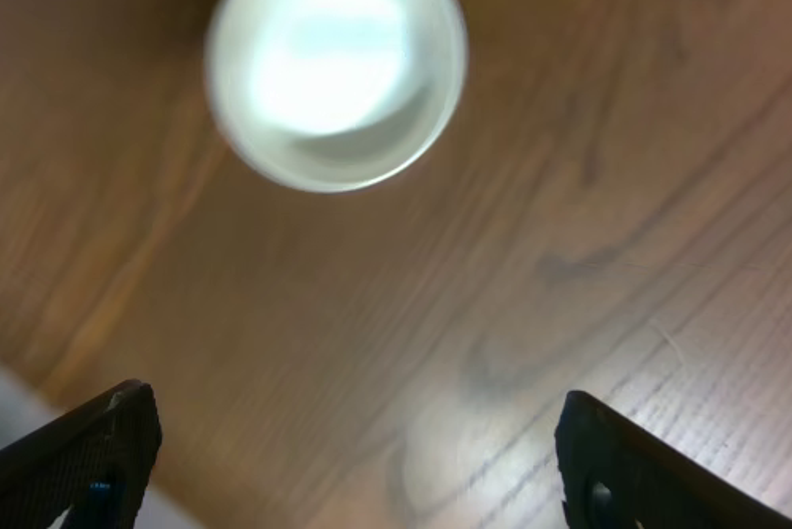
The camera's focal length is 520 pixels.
Along the approach vector, what's the offset from the TCP to the white bowl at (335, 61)?
Options: 9.0 inches | 2.4 inches | 1.2 inches | 4.7 inches
-> 9.0 inches
Would a move to the left bring the gripper in line with the white bowl?
Options: No | Yes
-> Yes
